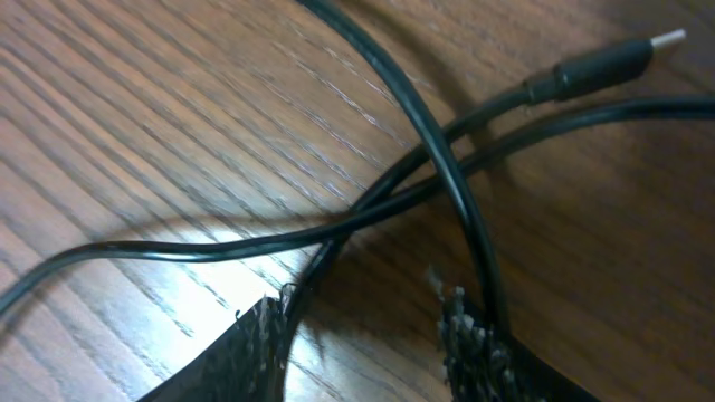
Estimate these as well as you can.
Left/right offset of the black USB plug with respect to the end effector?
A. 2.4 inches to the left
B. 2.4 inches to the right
B

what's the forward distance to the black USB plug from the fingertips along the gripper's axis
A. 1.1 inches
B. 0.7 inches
B

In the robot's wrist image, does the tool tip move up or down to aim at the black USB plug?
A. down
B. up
B

